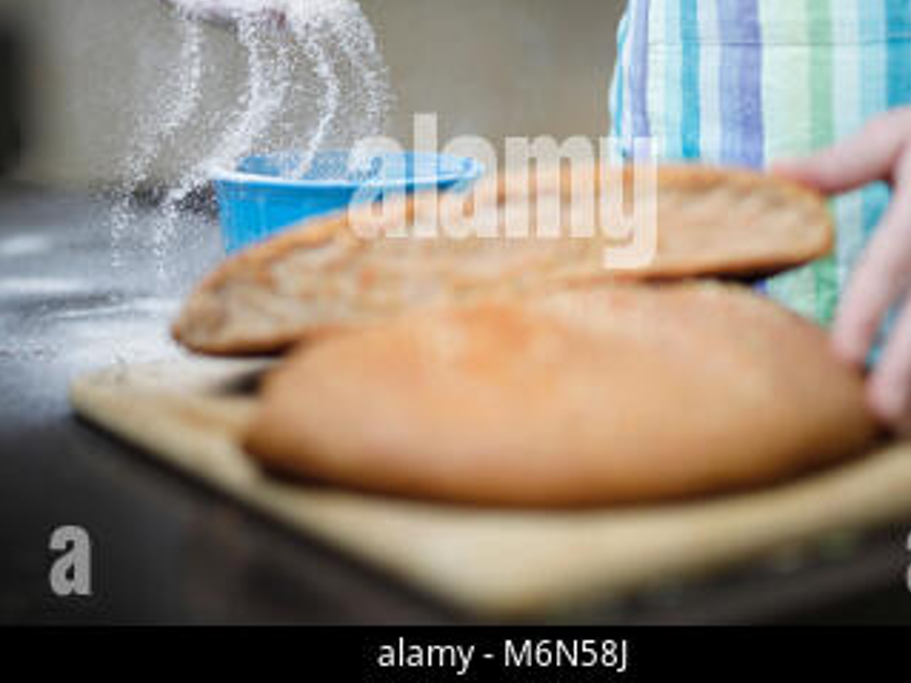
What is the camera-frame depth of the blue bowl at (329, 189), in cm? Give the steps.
Opposite edges: (221, 238), (481, 164)
True span parallel to the image plane ≈ 21.4 cm
Span in the image = √((481 − 221)² + (238 − 164)²) = 270 px
Focal length ≈ 1320 px
Distance = focal length × true span / span in the image = 1320 × 21.4 / 270 = 104.6 cm
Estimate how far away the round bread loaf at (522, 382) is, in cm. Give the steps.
Opposite edges: (244, 442), (864, 378)
True span parallel to the image plane ≈ 25.8 cm
Span in the image = √((864 − 244)² + (442 − 378)²) = 623 px
Distance = focal length × true span / span in the image = 1320 × 25.8 / 623 = 54.7 cm
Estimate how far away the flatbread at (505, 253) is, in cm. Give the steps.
Opposite edges: (185, 299), (824, 199)
True span parallel to the image plane ≈ 33.7 cm
Span in the image = √((824 − 185)² + (299 − 199)²) = 647 px
Distance = focal length × true span / span in the image = 1320 × 33.7 / 647 = 68.8 cm
